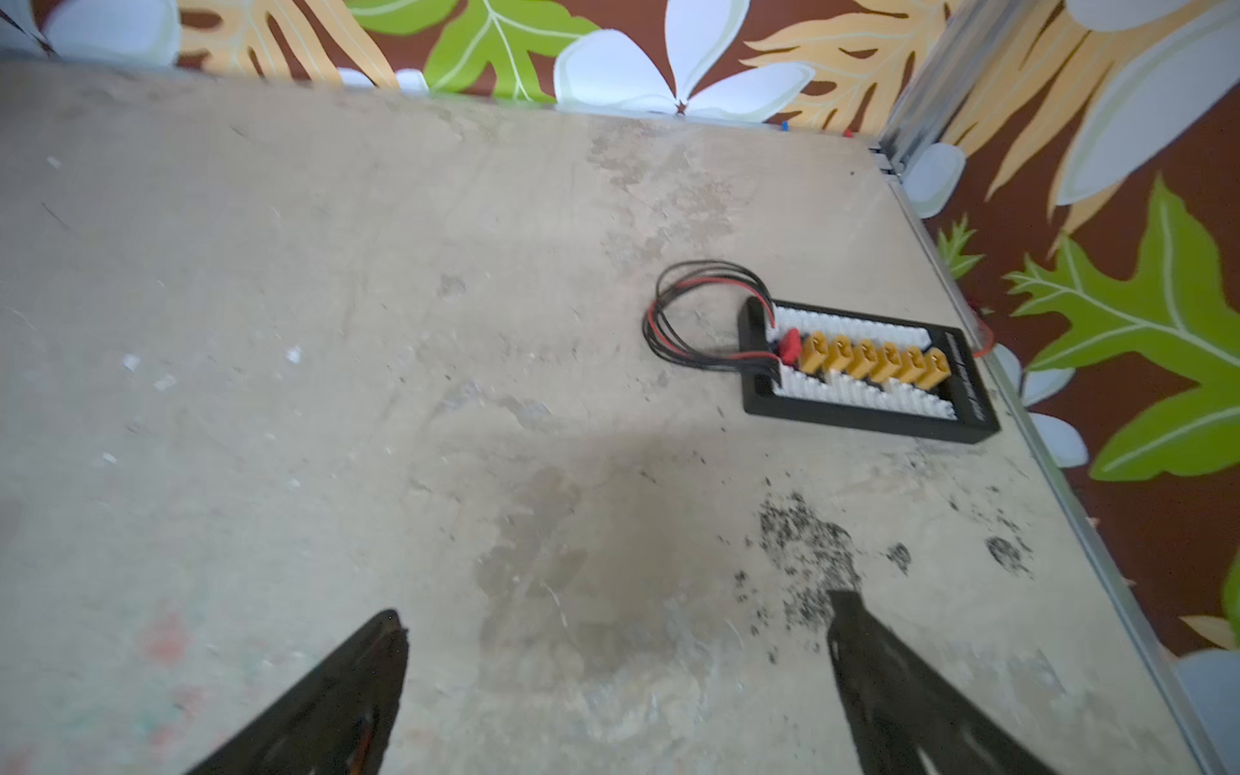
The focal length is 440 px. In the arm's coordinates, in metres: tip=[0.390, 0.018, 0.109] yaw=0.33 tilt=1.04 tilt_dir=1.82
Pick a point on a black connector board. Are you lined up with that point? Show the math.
Black connector board: pixel (864, 369)
Where the gripper would land if it went straight down: (587, 659)
Error right in the picture ≈ 0.148 m
Error up in the picture ≈ 0.131 m
Picture right, in the arm's axes = (cos(yaw), sin(yaw)) = (cos(0.33), sin(0.33)) = (0.946, 0.324)
Picture up, in the arm's axes = (-sin(yaw), cos(yaw)) = (-0.324, 0.946)
Move = error right * picture right + error up * picture up = 0.148 * (0.946, 0.324) + 0.131 * (-0.324, 0.946) = (0.098, 0.172) m
Target = tip + move = (0.390, 0.018) + (0.098, 0.172) = (0.488, 0.190) m
Length of the move = sqrt(0.098^2 + 0.172^2) = 0.198 m
Lined up (within 0.02 m)? 0.198 >= 0.02, so no
